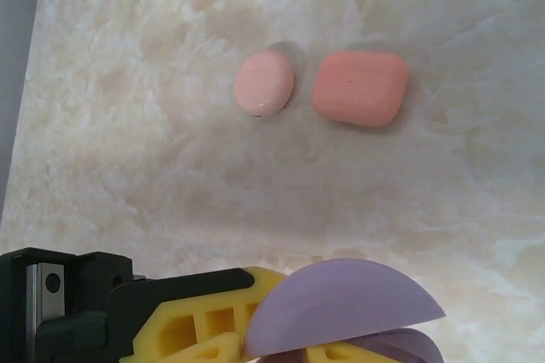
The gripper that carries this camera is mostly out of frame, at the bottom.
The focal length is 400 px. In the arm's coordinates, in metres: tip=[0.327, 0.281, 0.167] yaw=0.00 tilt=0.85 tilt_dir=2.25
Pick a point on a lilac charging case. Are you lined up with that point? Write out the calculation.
Lilac charging case: at (345, 309)
Where the gripper would land if it went straight down: (275, 352)
Error right in the picture ≈ 0.018 m
Error up in the picture ≈ 0.011 m
Picture right, in the arm's axes = (cos(yaw), sin(yaw)) = (cos(0.00), sin(0.00)) = (1.000, 0.000)
Picture up, in the arm's axes = (-sin(yaw), cos(yaw)) = (0.000, 1.000)
Move = error right × picture right + error up × picture up = 0.018 × (1.000, 0.000) + 0.011 × (0.000, 1.000) = (0.018, 0.011) m
New position = tip + move = (0.327, 0.281) + (0.018, 0.011) = (0.345, 0.292) m
Distance to move = √(0.018² + 0.011²) = 0.021 m
Lined up (within 0.02 m)? 0.021 ≥ 0.02, so no
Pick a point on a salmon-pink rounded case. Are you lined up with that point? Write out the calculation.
Salmon-pink rounded case: at (361, 89)
Where the gripper would land if it went straight down: (275, 352)
Error right in the picture ≈ -0.029 m (measured in the arm's xy plane; from this camera angle, the point appears right of the landing spot)
Error up in the picture ≈ 0.128 m
Picture right, in the arm's axes = (cos(yaw), sin(yaw)) = (cos(0.00), sin(0.00)) = (1.000, 0.000)
Picture up, in the arm's axes = (-sin(yaw), cos(yaw)) = (0.000, 1.000)
Move = error right × picture right + error up × picture up = -0.029 × (1.000, 0.000) + 0.128 × (0.000, 1.000) = (-0.029, 0.128) m
New position = tip + move = (0.327, 0.281) + (-0.029, 0.128) = (0.298, 0.409) m
Distance to move = √((-0.029)² + 0.128²) = 0.131 m
Lined up (within 0.02 m)? 0.131 ≥ 0.02, so no
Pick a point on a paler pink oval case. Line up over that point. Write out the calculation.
Paler pink oval case: at (263, 81)
Where the gripper would land if it went straight down: (275, 352)
Error right in the picture ≈ -0.102 m
Error up in the picture ≈ 0.155 m
Picture right, in the arm's axes = (cos(yaw), sin(yaw)) = (cos(0.00), sin(0.00)) = (1.000, 0.000)
Picture up, in the arm's axes = (-sin(yaw), cos(yaw)) = (0.000, 1.000)
Move = error right × picture right + error up × picture up = -0.102 × (1.000, 0.000) + 0.155 × (0.000, 1.000) = (-0.102, 0.155) m
New position = tip + move = (0.327, 0.281) + (-0.102, 0.155) = (0.225, 0.436) m
Distance to move = √((-0.102)² + 0.155²) = 0.186 m
Lined up before moving (within 0.02 m)? 0.186 ≥ 0.02, so no
